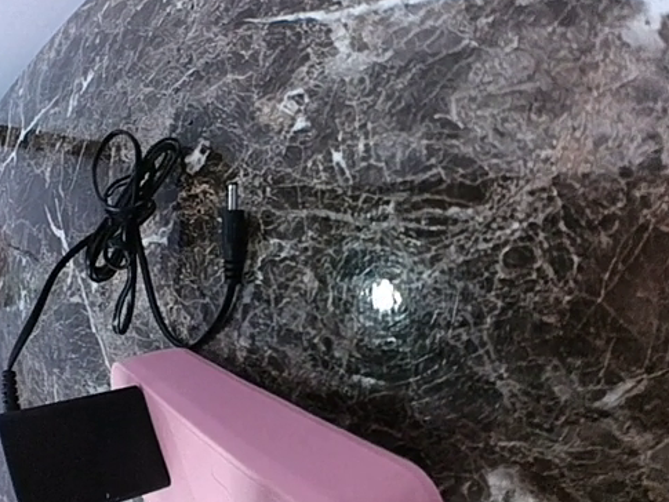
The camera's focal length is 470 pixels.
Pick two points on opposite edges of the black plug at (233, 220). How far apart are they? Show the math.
Real span ≈ 3.7 cm
Edge pixels: (231, 182), (237, 281)
Apparent span = √((237 − 231)² + (281 − 182)²) = 99 px
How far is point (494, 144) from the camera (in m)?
0.109
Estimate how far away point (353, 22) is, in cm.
13.3
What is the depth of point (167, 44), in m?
0.201
